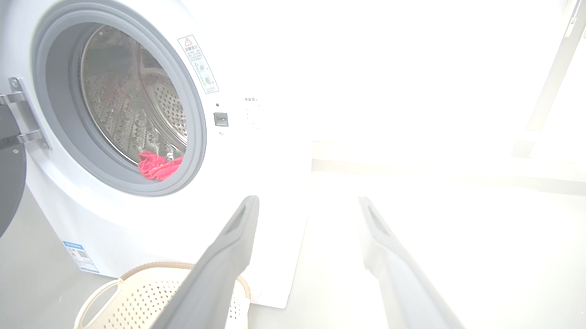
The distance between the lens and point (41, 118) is 45.9 cm.
